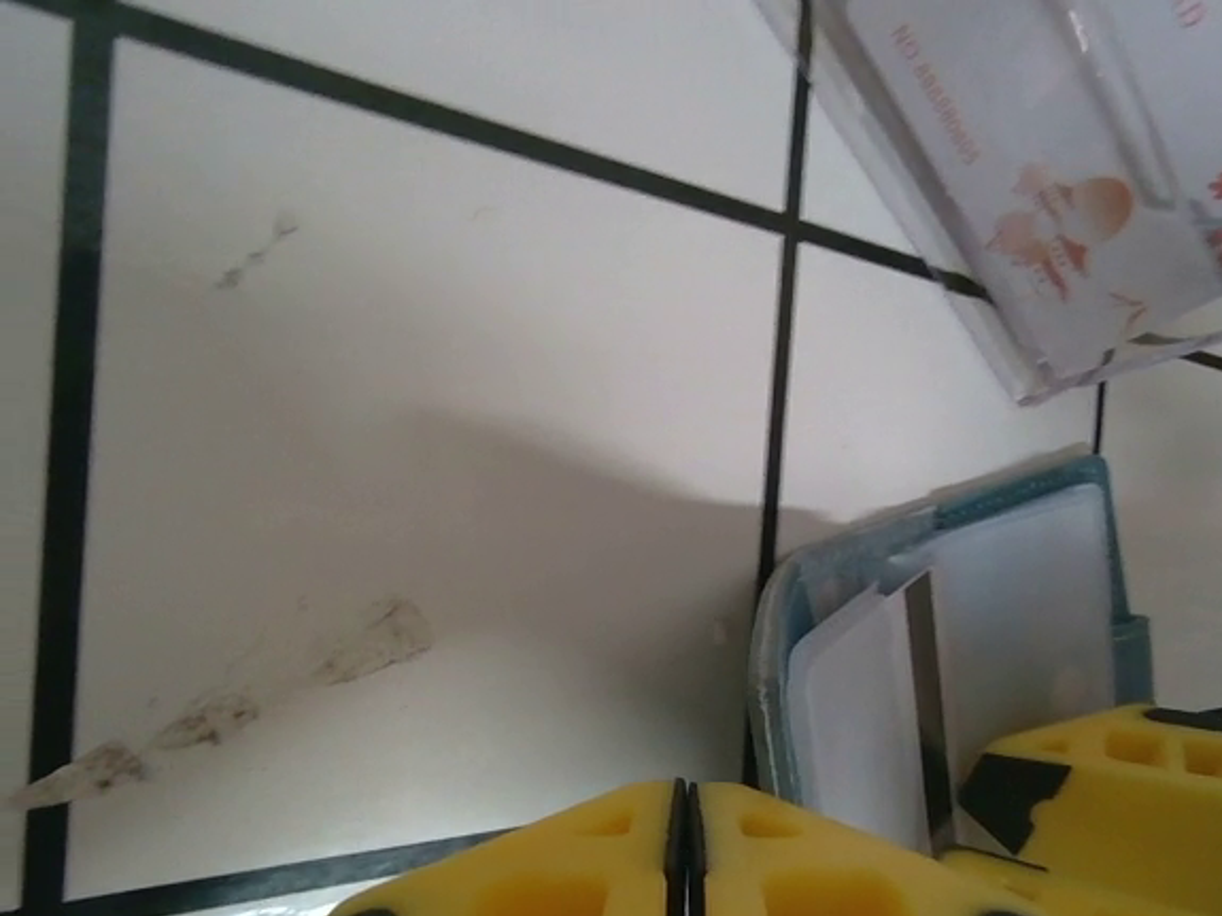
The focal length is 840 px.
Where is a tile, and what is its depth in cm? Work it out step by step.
Location: (474, 402)
Edge pixels: (94, 469), (756, 509)
Size in the image = √((756 - 94)² + (509 - 469)²) = 663 px
Actual size ≈ 9.4 cm
Distance from the camera = focal length × actual size / size in the image = 840 × 9.4 / 663 = 11.9 cm
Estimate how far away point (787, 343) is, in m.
0.147
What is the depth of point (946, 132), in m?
0.147
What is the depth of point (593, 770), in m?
0.130
